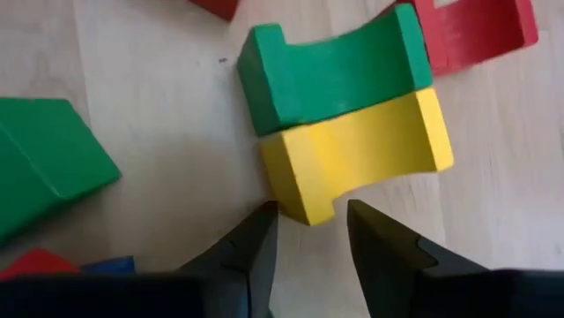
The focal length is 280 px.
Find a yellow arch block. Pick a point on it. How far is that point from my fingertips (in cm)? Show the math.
Where the fingertips would meet: at (310, 209), depth ≈ 10.9 cm
Yellow arch block: at (328, 157), depth ≈ 10.1 cm
Forward = object depth - fingertip depth = 10.1 - 10.9 = -0.8 cm
Right of the fingertips ≈ 0.5 cm
Down from the fingertips ≈ -2.0 cm
Distance = √(forward² + right² + down²) = √((-0.8)² + 0.5² + (-2.0)²) = 2.2 cm
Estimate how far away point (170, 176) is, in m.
0.098
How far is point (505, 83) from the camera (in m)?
0.151
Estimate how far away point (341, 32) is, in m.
0.121
